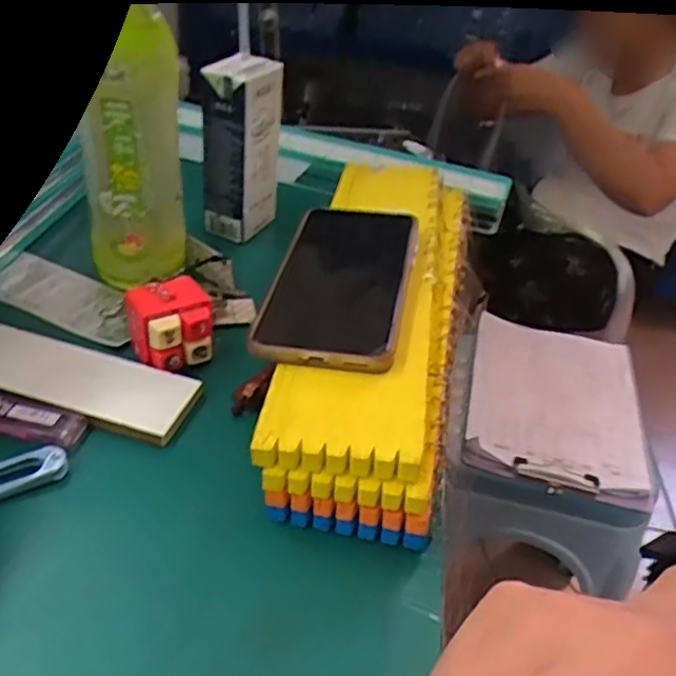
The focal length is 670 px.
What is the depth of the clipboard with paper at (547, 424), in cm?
88.1
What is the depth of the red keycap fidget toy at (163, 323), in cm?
41.9
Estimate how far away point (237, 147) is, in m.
0.517
